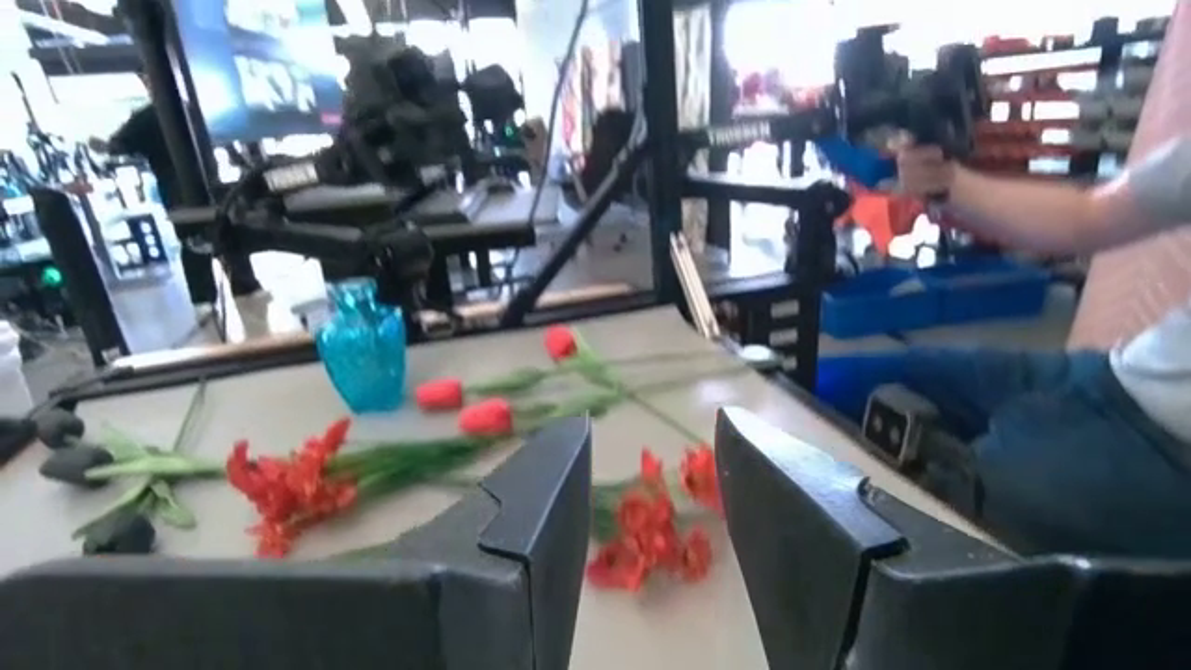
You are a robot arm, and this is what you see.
The computer monitor at x=257, y=43 would fall on which page of a book spread, left or right, if the image is printed as-is?
Left.
Under the convention that brightness falls off with distance from the lens in a depth image, which object shows up more brightly, the computer monitor at x=257, y=43 or the blue vase at x=361, y=335?
The blue vase.
Sorting the blue vase at x=361, y=335 and the computer monitor at x=257, y=43 by pixel row counted from the top, largest first, which ends up first in the list: the computer monitor at x=257, y=43 or the blue vase at x=361, y=335?
The blue vase.
If the image is read out row by row starting from the top, is the blue vase at x=361, y=335 reached after the computer monitor at x=257, y=43?
Yes.
